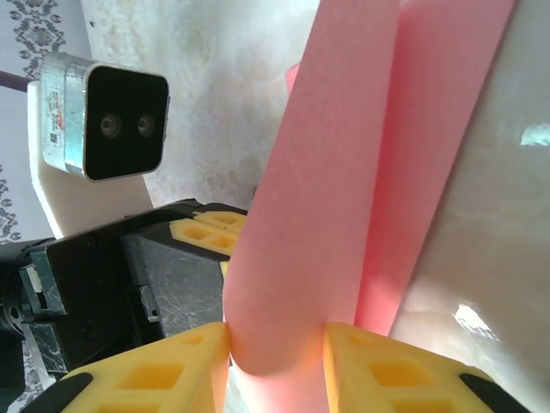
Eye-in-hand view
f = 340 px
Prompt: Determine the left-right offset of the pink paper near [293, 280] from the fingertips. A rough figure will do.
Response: right 4 mm

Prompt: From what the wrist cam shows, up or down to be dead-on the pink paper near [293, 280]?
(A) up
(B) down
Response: A

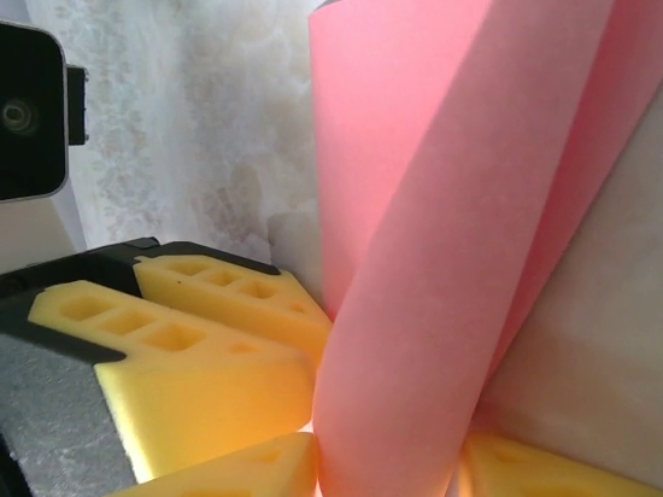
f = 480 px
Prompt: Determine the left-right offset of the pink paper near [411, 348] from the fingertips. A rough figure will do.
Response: right 3 mm

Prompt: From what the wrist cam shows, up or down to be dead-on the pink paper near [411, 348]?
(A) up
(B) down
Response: A

